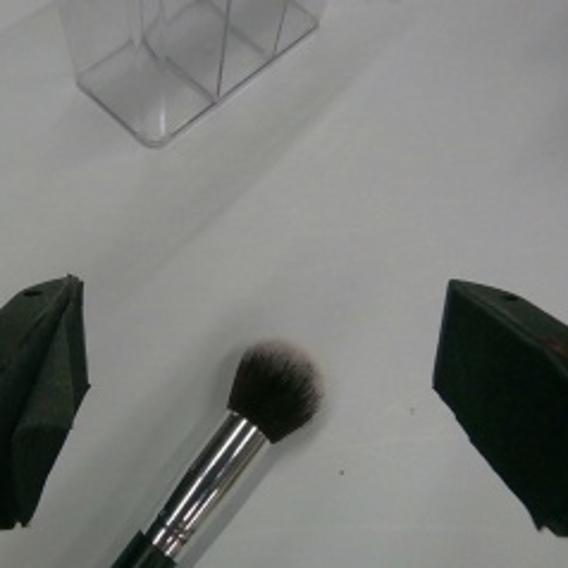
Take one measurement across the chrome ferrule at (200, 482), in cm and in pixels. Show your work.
Actual size ≈ 1.4 cm
Opposite edges: (187, 473), (220, 497)
Apparent size = √((220 − 187)² + (497 − 473)²) = 41 px
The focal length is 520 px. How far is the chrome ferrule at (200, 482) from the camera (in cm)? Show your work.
Distance from the camera = focal length × actual size / apparent size = 520 × 1.4 / 41 = 17.8 cm
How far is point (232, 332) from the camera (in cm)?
21.2
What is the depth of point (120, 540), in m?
0.18
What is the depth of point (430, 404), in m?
0.21
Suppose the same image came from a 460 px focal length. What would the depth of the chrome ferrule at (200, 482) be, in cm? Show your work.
Distance from the camera = focal length × actual size / apparent size = 460 × 1.4 / 41 = 15.7 cm
